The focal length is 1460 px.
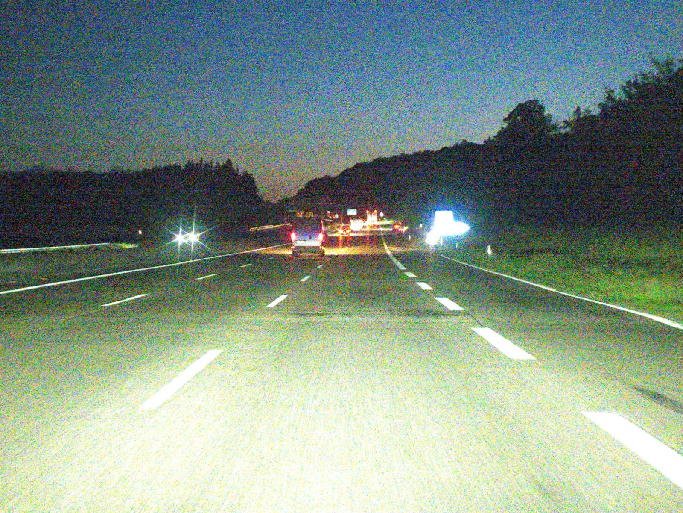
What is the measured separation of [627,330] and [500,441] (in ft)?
44.2

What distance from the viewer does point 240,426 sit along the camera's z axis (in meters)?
12.1

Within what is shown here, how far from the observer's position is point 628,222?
56.2m

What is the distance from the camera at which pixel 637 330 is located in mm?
24218

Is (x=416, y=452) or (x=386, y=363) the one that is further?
(x=386, y=363)

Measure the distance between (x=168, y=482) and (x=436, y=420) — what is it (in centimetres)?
366

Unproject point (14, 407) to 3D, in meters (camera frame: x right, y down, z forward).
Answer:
(-2.95, 1.35, 13.24)

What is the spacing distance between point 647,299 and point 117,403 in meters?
20.0

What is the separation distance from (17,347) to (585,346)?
785cm

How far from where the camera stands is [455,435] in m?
11.5

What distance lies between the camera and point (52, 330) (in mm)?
23504

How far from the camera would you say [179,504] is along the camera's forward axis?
28.0 feet

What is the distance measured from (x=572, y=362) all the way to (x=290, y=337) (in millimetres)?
5533

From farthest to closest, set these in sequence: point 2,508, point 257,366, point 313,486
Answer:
point 257,366
point 313,486
point 2,508

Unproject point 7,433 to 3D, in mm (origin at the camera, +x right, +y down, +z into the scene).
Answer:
(-2615, 1378, 11510)

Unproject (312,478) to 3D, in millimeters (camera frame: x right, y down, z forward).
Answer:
(-191, 1423, 9473)

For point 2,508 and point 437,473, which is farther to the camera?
point 437,473

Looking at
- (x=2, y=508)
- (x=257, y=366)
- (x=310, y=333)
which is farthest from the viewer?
(x=310, y=333)

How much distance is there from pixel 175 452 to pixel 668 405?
517 cm

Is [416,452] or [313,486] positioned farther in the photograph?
[416,452]

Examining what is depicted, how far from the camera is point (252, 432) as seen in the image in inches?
458

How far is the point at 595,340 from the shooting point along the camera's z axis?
2165 cm

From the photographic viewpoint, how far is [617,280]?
1498 inches
